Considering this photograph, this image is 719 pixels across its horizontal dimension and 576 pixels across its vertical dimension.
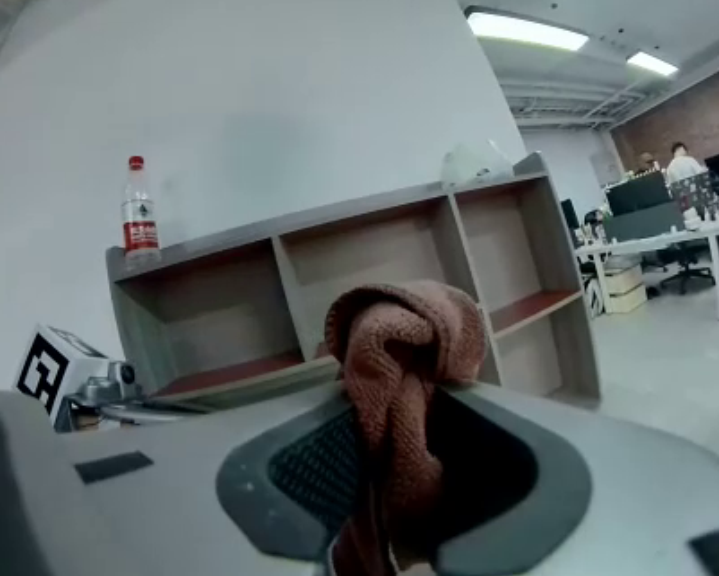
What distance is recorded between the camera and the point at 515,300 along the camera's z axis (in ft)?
1.98

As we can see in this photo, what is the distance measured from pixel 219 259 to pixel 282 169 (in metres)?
0.24

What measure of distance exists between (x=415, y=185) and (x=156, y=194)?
0.60 meters

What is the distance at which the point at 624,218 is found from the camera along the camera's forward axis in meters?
1.68

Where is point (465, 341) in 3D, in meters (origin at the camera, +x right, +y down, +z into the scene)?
(0.040, 0.021, 0.099)

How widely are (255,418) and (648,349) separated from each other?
2.33 metres

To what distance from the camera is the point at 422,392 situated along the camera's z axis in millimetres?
97

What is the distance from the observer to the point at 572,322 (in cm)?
52.7

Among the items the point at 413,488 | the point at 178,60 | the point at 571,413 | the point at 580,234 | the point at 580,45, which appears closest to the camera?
the point at 571,413

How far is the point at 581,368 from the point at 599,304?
2663 millimetres

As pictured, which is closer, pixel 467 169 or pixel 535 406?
pixel 535 406

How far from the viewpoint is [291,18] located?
0.55 metres

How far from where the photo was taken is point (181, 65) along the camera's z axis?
0.53 m

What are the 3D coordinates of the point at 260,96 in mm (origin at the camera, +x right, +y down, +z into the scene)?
(-255, -451, 551)

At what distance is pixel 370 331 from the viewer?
9.2 centimetres

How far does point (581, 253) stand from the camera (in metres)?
2.29

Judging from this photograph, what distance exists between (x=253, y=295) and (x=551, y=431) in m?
0.56

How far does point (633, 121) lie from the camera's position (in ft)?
9.04

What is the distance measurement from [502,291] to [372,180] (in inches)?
16.20

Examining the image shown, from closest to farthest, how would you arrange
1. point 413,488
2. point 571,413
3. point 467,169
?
point 571,413, point 413,488, point 467,169

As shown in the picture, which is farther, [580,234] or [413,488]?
[580,234]

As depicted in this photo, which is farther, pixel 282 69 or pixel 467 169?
pixel 282 69

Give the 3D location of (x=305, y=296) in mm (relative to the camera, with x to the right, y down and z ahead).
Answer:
(-111, 19, 562)
